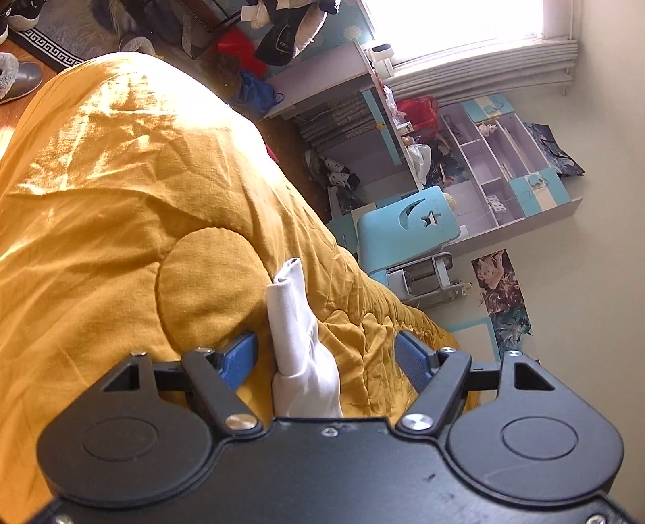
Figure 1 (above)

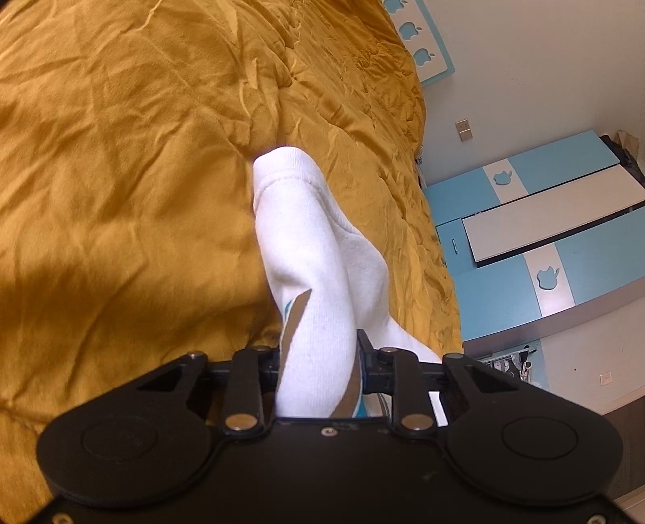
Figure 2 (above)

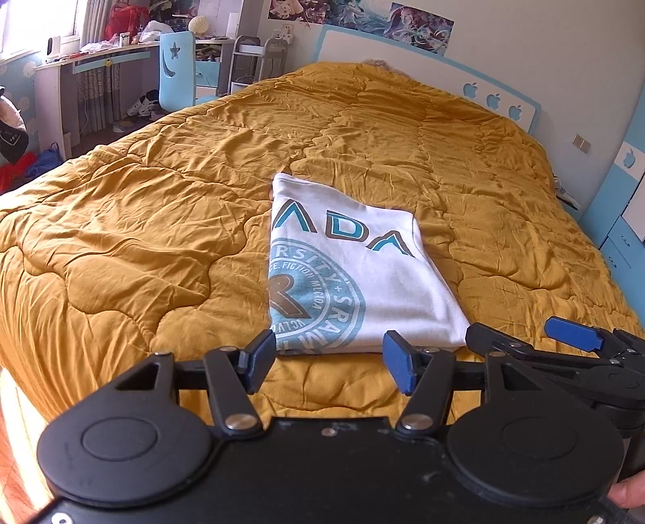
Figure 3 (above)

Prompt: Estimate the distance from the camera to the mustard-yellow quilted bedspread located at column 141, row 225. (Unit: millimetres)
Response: 372 mm.

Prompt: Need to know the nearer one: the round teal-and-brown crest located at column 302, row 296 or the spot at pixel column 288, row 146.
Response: The round teal-and-brown crest located at column 302, row 296.

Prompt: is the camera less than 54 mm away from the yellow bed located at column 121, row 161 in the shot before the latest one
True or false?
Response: False.

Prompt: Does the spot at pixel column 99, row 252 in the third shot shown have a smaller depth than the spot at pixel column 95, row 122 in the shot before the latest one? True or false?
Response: False.

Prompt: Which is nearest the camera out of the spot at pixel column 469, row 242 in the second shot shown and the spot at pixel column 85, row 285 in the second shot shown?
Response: The spot at pixel column 85, row 285 in the second shot shown.

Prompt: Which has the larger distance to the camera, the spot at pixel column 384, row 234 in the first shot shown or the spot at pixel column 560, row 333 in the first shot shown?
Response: The spot at pixel column 560, row 333 in the first shot shown.

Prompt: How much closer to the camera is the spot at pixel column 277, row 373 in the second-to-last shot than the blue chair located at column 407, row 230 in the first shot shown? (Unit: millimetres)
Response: 1046 mm.

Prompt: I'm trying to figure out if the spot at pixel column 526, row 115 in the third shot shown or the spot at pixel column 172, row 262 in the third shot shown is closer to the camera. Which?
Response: The spot at pixel column 172, row 262 in the third shot shown.

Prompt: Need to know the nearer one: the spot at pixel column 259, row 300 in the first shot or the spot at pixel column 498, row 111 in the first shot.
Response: The spot at pixel column 259, row 300 in the first shot.

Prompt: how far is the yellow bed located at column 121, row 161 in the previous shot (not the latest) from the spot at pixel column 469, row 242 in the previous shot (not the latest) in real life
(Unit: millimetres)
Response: 1799 mm.

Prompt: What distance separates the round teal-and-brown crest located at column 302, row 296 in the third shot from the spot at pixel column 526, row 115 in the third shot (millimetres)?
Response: 2054 mm.

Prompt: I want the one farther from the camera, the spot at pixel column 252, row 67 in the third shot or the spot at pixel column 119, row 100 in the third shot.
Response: The spot at pixel column 119, row 100 in the third shot.

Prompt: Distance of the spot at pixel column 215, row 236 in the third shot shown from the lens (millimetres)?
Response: 399 mm.

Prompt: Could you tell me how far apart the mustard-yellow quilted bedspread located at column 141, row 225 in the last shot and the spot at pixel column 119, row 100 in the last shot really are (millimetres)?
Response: 2489 mm.

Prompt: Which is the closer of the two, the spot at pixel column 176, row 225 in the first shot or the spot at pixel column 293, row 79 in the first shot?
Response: The spot at pixel column 176, row 225 in the first shot.

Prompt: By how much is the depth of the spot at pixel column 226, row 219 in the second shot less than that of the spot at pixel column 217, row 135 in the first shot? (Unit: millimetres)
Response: 24 mm.

